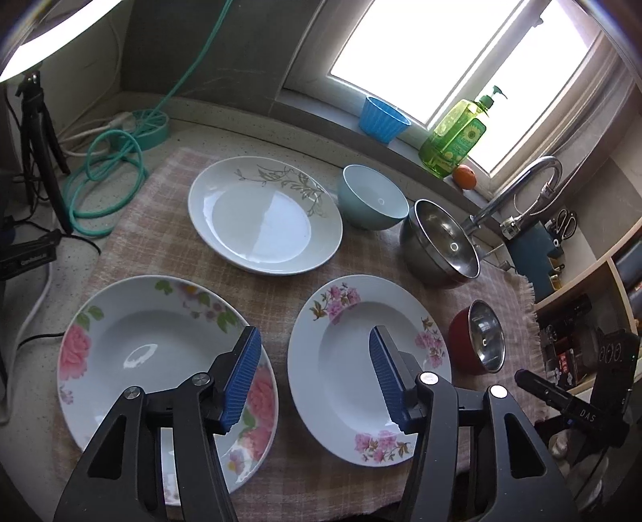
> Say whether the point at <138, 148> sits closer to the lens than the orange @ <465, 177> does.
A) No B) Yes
B
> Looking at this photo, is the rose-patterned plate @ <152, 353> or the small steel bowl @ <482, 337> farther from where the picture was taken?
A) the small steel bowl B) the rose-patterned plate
A
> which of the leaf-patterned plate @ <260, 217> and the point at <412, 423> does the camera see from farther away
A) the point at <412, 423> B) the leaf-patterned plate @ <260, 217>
B
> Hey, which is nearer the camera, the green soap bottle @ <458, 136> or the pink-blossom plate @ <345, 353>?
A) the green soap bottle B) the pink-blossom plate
B
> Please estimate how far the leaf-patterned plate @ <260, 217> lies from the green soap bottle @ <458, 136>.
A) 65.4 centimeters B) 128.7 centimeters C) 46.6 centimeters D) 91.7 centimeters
C
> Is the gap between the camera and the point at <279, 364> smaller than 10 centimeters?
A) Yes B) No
B
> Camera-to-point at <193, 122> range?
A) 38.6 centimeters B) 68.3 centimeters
A
